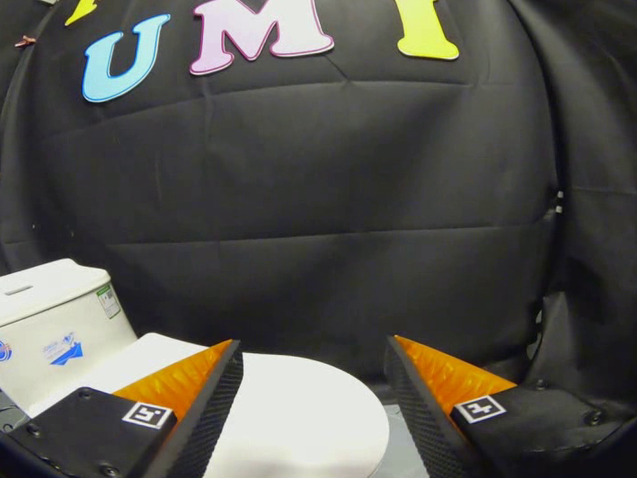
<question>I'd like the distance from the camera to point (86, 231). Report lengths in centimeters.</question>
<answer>The z-distance from the camera to point (86, 231) is 65.8 centimeters.</answer>
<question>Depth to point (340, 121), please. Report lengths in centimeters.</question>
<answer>Point (340, 121) appears at a camera distance of 58.7 centimeters.</answer>
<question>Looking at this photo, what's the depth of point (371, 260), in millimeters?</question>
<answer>From the viewpoint of this photo, point (371, 260) is 649 millimeters away.</answer>
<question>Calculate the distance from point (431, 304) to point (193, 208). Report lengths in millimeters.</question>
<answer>The real-world distance between point (431, 304) and point (193, 208) is approximately 625 millimeters.</answer>
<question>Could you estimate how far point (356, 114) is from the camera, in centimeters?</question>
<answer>The camera is separated from point (356, 114) by 58.2 centimeters.</answer>
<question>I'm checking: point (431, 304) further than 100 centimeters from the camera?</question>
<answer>nope</answer>
